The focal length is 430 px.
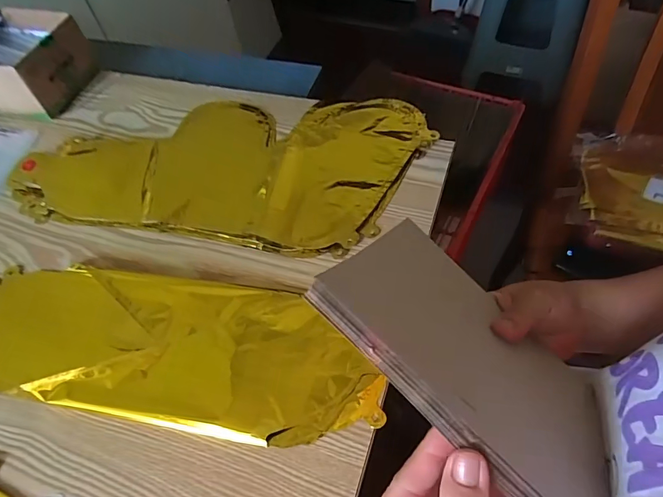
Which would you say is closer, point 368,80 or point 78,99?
point 78,99

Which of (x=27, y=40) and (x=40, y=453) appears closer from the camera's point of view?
(x=40, y=453)

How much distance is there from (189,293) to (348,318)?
0.245 m

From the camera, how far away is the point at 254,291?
0.396 meters

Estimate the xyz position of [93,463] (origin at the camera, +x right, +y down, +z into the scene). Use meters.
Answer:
(-0.183, 0.168, 0.327)

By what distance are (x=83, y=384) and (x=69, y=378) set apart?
1.3 centimetres

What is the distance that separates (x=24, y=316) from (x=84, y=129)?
276 mm

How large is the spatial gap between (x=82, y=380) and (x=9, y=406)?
0.069 meters

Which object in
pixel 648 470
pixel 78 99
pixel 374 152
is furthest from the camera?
pixel 78 99

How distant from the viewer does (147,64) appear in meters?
0.692

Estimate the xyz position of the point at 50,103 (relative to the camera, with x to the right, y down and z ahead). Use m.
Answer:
(-0.358, -0.182, 0.602)

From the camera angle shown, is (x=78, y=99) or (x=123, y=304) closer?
(x=123, y=304)

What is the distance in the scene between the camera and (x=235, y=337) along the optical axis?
36.9 centimetres

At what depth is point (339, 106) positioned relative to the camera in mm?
560

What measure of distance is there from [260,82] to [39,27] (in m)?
0.300

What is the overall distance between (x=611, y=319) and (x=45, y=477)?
456 millimetres

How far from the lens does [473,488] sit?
0.582 feet

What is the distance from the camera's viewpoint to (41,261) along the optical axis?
462mm

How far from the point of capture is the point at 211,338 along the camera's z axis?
1.218ft

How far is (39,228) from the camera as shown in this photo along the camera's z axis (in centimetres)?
49.4

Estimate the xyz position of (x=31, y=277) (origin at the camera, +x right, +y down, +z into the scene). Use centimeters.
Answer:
(-29.8, 3.2, 44.8)

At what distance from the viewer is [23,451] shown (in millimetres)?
341

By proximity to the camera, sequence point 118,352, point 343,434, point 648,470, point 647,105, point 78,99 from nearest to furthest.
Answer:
point 648,470
point 343,434
point 118,352
point 78,99
point 647,105
